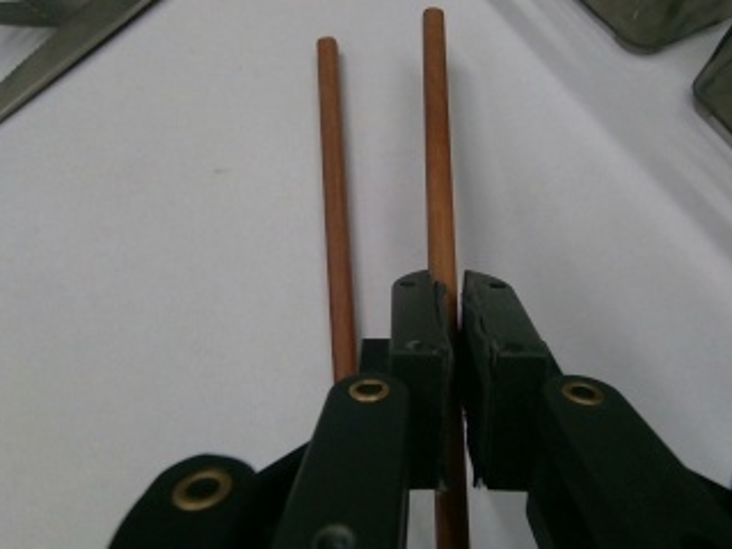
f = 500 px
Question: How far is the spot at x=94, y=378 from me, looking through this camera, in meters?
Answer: around 0.138 meters

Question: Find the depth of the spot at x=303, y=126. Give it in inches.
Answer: around 6.8 inches

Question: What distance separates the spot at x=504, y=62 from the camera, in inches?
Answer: around 7.1 inches

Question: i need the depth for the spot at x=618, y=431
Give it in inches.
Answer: around 2.3 inches

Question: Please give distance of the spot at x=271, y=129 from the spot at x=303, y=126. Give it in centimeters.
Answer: around 1.1 centimeters

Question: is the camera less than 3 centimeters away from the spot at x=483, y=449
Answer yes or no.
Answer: no

